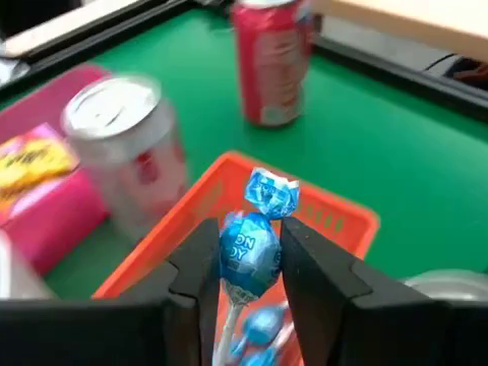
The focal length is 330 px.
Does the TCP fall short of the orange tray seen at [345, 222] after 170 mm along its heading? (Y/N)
N
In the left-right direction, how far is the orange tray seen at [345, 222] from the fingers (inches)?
About 2.9 in to the right.
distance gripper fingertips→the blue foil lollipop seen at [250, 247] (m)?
0.011 m.
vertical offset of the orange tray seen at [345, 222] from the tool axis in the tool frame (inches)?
Move 1.6 in down.
